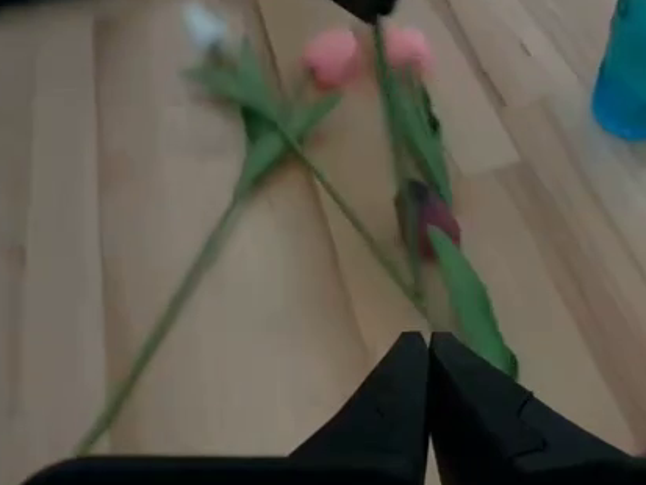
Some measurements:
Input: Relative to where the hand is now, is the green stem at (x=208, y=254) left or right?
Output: Left
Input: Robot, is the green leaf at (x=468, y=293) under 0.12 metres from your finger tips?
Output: Nope
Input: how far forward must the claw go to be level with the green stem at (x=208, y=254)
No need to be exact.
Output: 7 inches
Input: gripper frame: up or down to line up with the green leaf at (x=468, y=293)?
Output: Down
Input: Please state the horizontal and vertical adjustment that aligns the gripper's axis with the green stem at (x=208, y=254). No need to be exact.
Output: 5 inches left and 2 inches down
